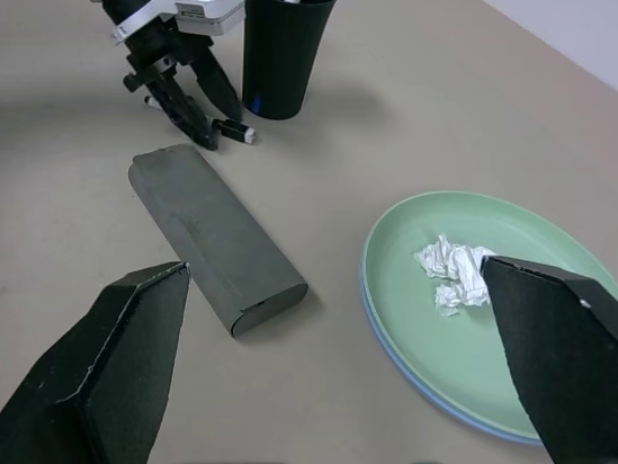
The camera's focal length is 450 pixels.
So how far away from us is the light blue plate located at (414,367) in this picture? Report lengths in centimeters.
27.5 cm
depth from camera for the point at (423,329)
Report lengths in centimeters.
29.4 cm
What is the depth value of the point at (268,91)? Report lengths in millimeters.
402 mm
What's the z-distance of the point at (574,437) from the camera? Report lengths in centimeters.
7.5 cm
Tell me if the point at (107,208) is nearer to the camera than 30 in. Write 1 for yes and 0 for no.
1
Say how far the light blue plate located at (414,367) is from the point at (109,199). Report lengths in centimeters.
24.4 cm
